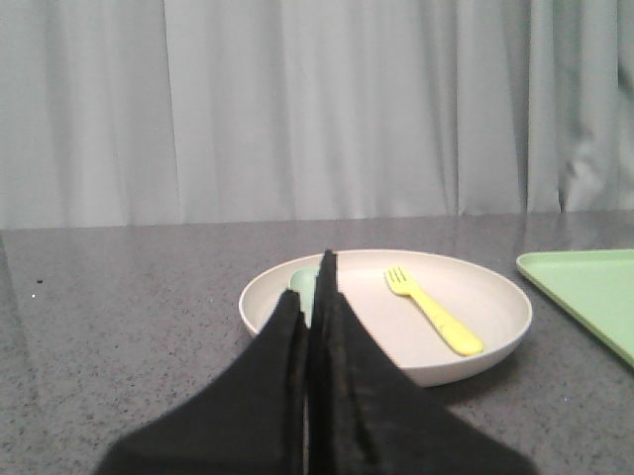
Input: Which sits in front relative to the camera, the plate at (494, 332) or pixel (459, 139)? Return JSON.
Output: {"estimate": "plate at (494, 332)"}
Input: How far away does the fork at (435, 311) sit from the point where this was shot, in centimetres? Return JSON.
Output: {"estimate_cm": 39.5}
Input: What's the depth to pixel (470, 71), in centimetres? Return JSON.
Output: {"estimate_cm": 71.1}
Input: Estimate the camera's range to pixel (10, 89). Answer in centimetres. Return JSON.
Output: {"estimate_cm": 72.3}
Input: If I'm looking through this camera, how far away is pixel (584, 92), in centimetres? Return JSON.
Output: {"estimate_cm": 73.6}
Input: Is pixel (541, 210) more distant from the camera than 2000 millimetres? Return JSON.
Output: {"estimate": false}
